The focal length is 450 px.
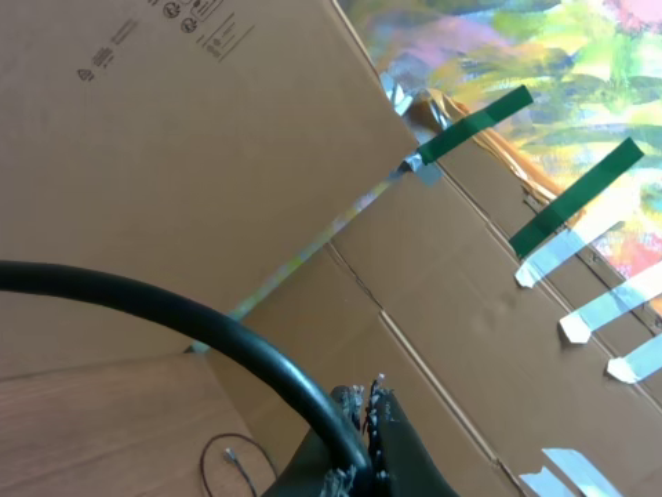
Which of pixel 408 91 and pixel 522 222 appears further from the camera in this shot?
pixel 408 91

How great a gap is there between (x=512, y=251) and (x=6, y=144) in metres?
0.835

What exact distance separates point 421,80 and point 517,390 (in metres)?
0.713

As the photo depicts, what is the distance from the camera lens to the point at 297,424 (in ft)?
3.470

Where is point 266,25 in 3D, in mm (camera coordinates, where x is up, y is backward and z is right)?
(251, -511, -71)

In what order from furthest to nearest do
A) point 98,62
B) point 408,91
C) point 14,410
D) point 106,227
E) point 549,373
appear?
point 408,91 > point 549,373 > point 14,410 > point 106,227 > point 98,62

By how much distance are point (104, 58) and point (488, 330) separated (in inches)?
31.43

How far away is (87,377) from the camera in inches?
34.02

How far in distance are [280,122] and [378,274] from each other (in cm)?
47.4

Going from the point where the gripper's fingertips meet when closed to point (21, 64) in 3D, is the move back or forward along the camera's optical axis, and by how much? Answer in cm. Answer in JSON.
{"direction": "forward", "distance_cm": 31.4}

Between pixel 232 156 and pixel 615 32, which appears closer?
pixel 232 156

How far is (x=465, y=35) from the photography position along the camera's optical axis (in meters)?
0.999

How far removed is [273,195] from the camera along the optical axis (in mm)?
792

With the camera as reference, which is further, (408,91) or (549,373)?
(408,91)

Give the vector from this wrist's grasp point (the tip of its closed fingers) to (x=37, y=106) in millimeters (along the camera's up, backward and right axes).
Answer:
(168, -351, -284)

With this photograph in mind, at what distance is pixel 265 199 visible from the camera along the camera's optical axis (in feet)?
2.577

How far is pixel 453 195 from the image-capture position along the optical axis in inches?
38.28

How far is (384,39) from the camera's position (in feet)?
3.532

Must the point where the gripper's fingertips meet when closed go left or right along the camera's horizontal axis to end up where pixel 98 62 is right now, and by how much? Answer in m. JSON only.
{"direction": "left", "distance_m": 0.228}

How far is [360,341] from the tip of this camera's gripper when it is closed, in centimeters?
94.0

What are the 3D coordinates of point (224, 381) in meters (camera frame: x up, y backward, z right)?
(-0.333, -1.146, -0.265)

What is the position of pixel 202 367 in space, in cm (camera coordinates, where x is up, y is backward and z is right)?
(-29.3, -113.0, -31.4)

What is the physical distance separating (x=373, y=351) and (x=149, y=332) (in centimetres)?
46.7

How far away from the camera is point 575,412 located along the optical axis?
827mm

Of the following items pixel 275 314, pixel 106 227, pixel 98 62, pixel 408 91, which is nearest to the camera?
pixel 98 62

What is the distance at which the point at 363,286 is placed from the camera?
1.030 m

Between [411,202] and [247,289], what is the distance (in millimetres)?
421
